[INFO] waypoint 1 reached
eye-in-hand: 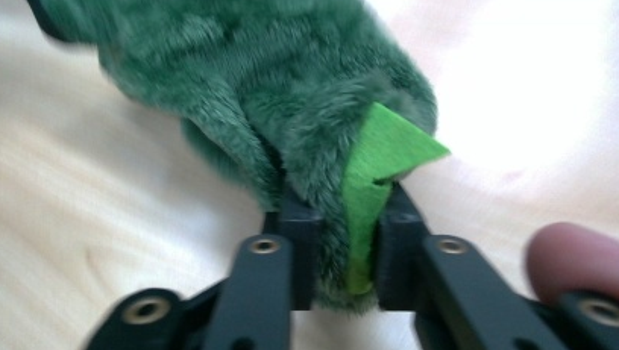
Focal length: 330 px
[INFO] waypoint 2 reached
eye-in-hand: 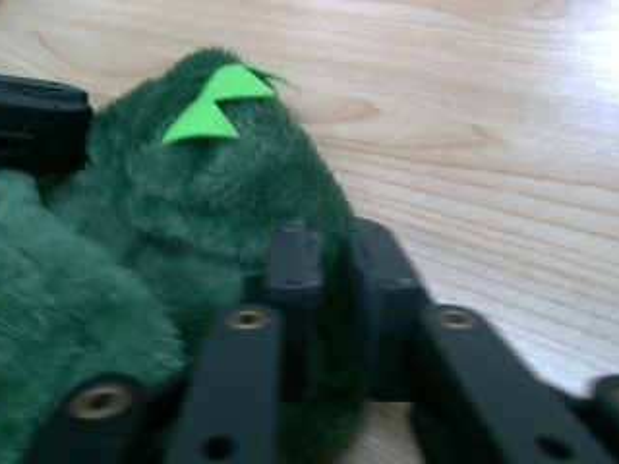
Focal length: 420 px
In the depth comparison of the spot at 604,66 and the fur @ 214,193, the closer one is the fur @ 214,193.
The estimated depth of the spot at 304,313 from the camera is 7.2 centimeters.
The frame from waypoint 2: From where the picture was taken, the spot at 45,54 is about 19.8 centimeters away.
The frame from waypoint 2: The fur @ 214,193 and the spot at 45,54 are 16.7 centimeters apart.
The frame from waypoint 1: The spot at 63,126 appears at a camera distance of 17.9 centimeters.
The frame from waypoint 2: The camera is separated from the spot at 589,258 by 10.4 centimeters.
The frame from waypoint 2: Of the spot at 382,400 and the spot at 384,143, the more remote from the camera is the spot at 384,143.
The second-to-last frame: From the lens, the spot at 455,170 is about 14.7 centimeters away.
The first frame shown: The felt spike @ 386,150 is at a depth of 8.2 centimeters.
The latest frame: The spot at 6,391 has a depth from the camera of 7.6 centimeters.
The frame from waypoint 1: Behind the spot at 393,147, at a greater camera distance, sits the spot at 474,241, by 4.5 centimeters.
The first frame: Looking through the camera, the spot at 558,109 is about 16.6 centimeters away.
